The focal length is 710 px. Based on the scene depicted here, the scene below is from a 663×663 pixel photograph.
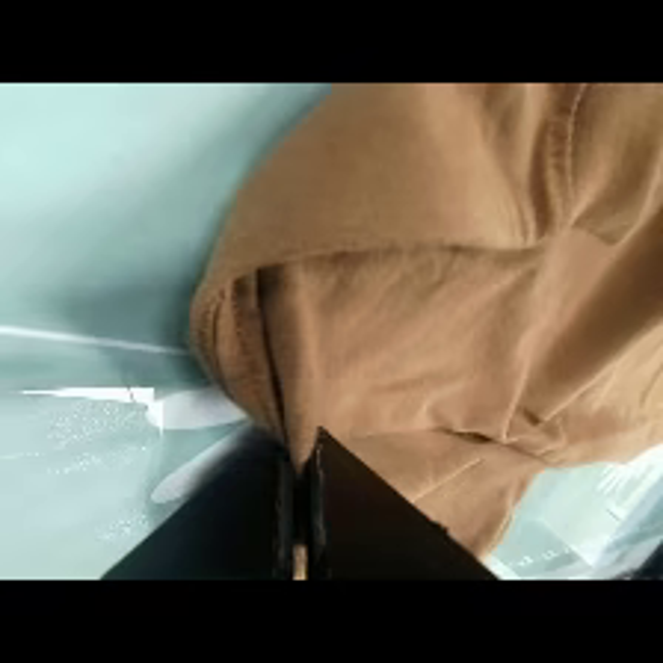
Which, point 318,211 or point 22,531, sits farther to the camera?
point 22,531

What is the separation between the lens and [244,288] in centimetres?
14.1

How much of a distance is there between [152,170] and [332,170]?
33 millimetres

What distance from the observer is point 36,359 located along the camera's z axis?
135 millimetres

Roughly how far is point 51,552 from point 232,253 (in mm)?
89

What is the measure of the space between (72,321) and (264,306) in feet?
0.122

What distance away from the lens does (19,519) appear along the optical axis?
0.515 ft

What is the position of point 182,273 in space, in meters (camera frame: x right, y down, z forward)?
(-0.025, -0.014, 0.143)

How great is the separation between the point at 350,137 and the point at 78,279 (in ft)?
0.186

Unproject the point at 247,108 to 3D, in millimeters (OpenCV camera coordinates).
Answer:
(-11, -43, 130)

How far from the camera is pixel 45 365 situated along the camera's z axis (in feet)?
0.450

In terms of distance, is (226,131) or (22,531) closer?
(226,131)

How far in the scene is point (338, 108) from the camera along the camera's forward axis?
13.3 cm

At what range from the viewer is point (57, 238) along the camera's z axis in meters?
0.124

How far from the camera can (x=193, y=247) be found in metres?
0.140

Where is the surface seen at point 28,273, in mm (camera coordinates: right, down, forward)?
(-49, -12, 125)

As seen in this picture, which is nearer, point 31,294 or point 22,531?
point 31,294

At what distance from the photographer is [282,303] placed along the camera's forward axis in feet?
0.474

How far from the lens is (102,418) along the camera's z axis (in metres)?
0.153

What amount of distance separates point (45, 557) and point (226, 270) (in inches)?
3.46
